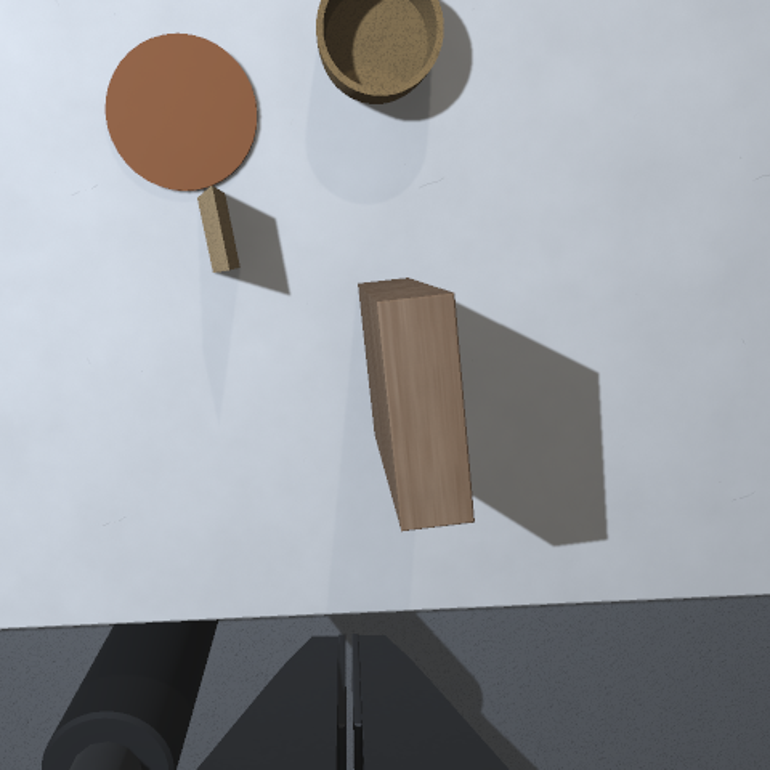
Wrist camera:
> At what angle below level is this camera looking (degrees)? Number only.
79
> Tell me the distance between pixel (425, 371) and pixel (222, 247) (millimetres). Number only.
169
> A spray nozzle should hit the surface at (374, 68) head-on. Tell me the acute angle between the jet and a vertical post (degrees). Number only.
0
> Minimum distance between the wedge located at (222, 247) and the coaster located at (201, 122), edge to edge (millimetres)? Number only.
4
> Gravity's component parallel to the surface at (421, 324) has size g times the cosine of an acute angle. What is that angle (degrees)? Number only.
90
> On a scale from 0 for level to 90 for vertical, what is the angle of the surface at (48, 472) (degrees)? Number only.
0
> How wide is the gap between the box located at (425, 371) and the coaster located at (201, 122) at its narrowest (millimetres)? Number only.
103
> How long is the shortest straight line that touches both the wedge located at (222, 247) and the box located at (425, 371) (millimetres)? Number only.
75
